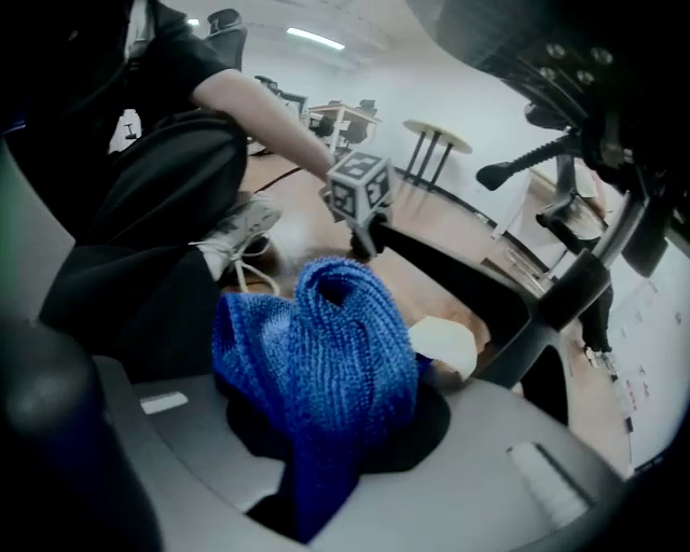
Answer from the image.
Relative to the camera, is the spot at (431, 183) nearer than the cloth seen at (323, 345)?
no
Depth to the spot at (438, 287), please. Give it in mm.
381
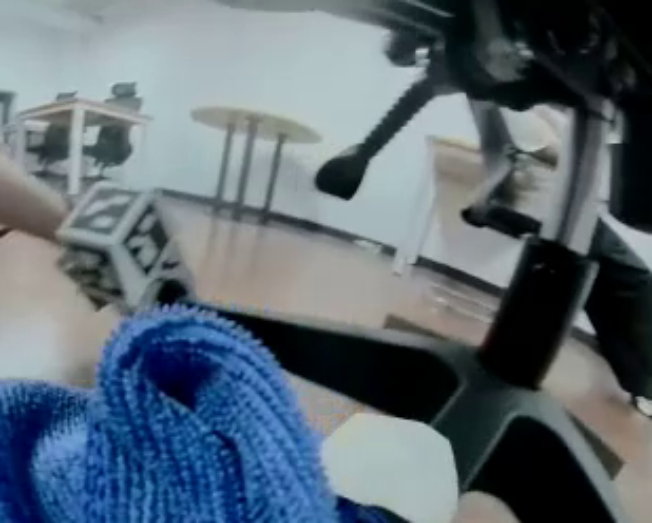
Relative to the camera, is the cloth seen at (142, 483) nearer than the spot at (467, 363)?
yes
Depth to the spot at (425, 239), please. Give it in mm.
2622
